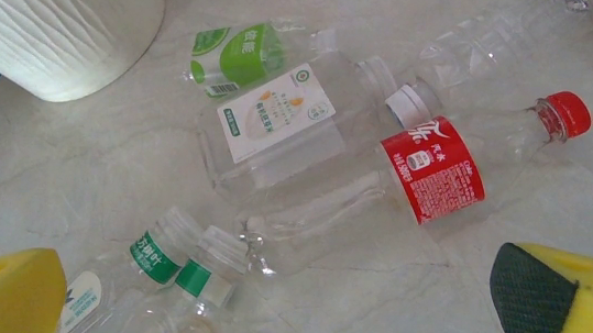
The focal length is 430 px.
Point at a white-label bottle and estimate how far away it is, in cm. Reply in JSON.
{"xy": [274, 114], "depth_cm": 34.5}
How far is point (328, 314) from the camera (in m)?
0.297
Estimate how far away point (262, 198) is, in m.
0.365
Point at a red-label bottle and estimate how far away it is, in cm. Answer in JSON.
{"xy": [430, 170], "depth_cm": 26.7}
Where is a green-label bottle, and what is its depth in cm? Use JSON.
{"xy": [238, 52], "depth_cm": 39.2}
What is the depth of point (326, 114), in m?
0.326
